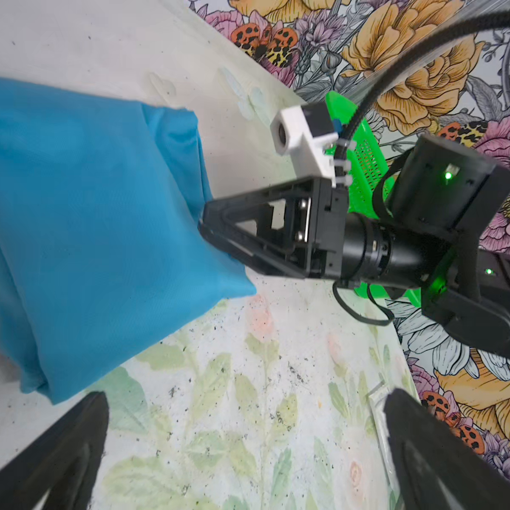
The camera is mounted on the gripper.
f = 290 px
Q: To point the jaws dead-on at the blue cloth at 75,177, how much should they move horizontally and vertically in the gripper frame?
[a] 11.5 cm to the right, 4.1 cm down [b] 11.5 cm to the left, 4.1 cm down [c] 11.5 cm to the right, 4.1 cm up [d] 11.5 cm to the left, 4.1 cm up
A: [d] 11.5 cm to the left, 4.1 cm up
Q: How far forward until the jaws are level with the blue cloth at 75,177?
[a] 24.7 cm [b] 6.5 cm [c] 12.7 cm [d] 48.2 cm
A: [c] 12.7 cm
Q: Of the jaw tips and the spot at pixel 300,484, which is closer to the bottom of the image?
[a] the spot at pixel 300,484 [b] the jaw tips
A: [a] the spot at pixel 300,484
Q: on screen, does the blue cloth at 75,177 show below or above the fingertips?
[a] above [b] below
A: [a] above
